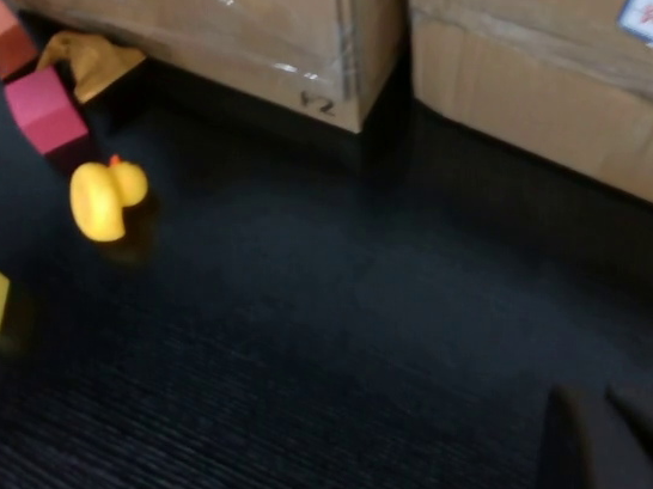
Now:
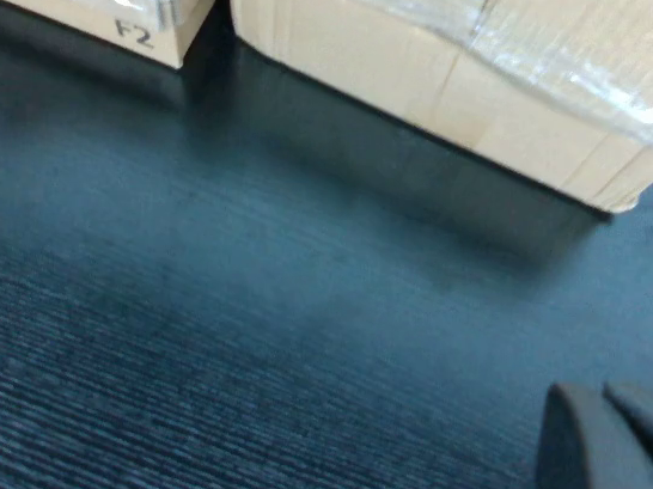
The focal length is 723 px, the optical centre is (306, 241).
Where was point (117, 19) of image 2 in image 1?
[303, 91]
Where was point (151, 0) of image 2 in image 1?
[338, 74]
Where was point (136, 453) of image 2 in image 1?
out of view
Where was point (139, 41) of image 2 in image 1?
[321, 109]
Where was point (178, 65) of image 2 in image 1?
[358, 130]
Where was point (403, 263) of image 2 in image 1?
[597, 335]
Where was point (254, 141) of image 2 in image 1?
[432, 205]
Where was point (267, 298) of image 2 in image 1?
[448, 367]
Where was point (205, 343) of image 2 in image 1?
[384, 412]
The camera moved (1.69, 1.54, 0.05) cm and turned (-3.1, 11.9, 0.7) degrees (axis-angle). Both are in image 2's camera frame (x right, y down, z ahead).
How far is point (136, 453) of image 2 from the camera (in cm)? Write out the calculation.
Match in image 1: out of view, so can't triangulate
Estimated depth ≈ 37.9 cm
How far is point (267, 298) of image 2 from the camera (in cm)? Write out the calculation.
Match in image 1: (448, 367)
Lens distortion: small
Without the rotation = (448, 367) rotated by (3.1, -11.9, -0.7) degrees = (297, 324)
Shift in x = 297 − 267 = 30 px
Pixels from centre = 297 − 306 = -9 px
Depth = (focal length × move right − pixels from centre × move ahead) ÷ shift = (723 × 1.69 − (-9) × 0.05) ÷ 30 = (1221.87 − (-0.45)) ÷ 30 = 1222.32 ÷ 30 = 40.7 cm
